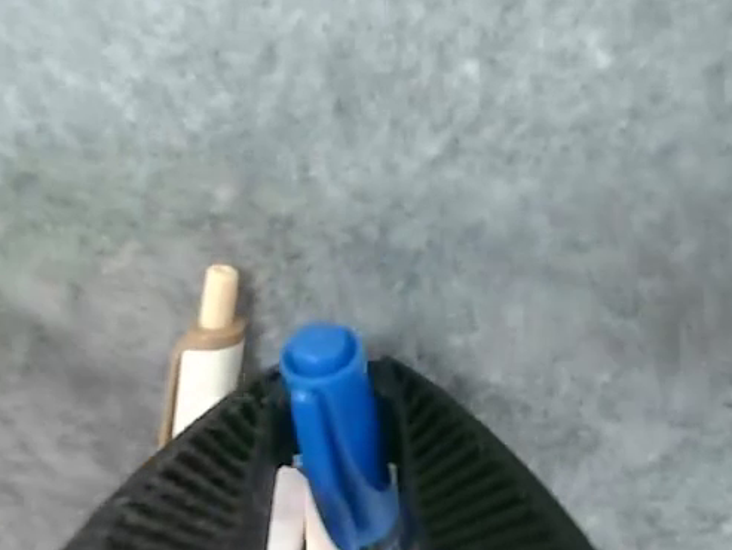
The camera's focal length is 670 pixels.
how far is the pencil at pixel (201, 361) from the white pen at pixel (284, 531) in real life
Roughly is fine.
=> About 4 centimeters.
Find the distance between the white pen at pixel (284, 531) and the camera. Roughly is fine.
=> About 13 centimeters.
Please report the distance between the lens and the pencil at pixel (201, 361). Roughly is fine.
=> About 13 centimeters.
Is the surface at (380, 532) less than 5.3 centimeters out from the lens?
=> No.
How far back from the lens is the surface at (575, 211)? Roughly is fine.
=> About 12 centimeters.
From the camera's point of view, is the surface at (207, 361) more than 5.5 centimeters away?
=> Yes.
